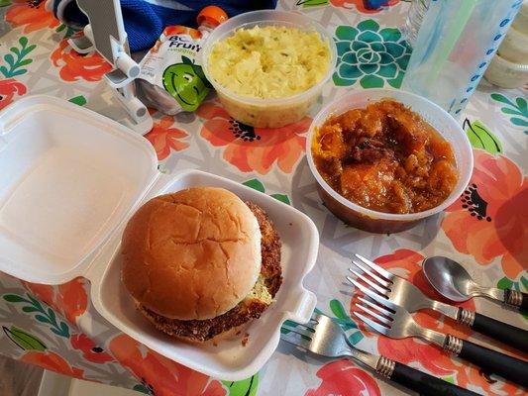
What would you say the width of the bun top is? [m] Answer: 0.091 meters
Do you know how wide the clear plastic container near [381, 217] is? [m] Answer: 0.117 meters
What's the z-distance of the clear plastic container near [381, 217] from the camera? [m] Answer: 0.474 meters
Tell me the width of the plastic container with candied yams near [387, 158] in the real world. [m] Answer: 0.124 meters
